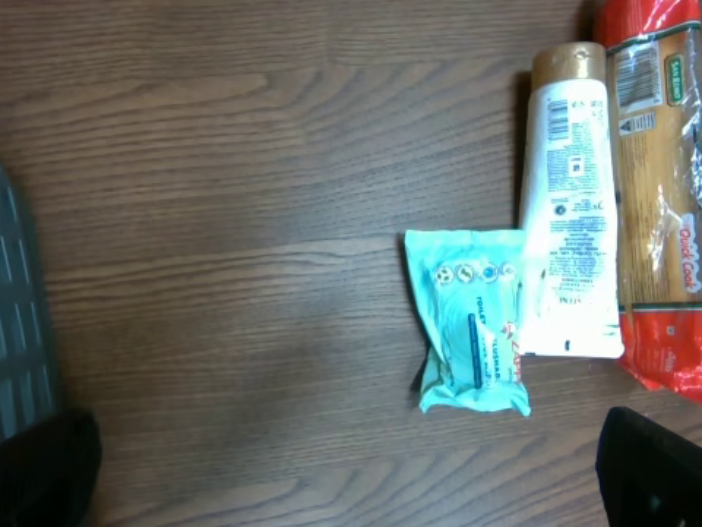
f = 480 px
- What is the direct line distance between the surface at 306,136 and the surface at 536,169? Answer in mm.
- The distance is about 163 mm.
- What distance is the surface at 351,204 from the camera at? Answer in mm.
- The surface at 351,204 sits about 340 mm away.
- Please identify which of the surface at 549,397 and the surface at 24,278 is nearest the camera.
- That would be the surface at 24,278.
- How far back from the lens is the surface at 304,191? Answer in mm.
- It's about 336 mm away.
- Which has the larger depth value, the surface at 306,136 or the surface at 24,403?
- The surface at 306,136, by depth.
